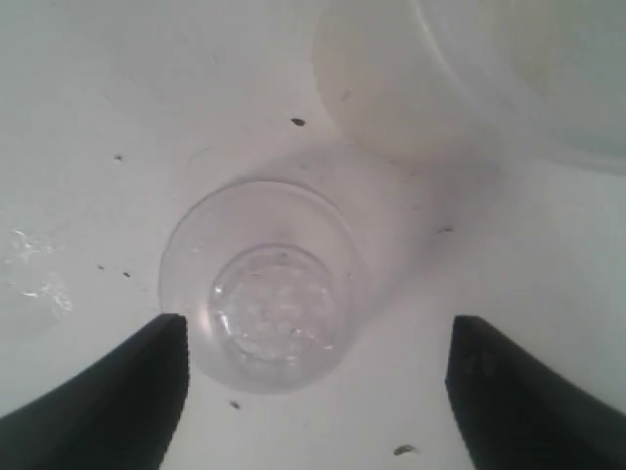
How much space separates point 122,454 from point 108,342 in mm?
148

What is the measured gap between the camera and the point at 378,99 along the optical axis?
0.226 m

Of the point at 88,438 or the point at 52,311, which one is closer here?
the point at 88,438

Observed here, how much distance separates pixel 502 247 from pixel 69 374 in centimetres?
21.0

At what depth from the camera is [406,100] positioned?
0.228 metres

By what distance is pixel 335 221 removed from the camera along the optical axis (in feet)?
0.735

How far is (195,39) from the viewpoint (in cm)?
21.6

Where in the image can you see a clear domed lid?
[266, 294]

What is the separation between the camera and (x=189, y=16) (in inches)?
8.45

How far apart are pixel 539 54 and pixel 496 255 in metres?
0.101

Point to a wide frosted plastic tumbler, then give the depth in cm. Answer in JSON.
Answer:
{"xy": [489, 77], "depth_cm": 23.1}

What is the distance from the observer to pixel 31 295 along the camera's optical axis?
0.700 ft

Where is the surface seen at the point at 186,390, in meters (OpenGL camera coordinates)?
(-0.030, -0.043, -0.117)

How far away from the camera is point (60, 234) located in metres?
0.213

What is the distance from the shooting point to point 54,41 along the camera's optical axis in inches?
8.19

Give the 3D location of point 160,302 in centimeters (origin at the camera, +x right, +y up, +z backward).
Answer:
(-6.9, -4.0, -22.0)

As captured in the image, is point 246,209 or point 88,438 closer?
point 88,438

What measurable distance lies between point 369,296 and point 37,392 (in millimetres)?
155
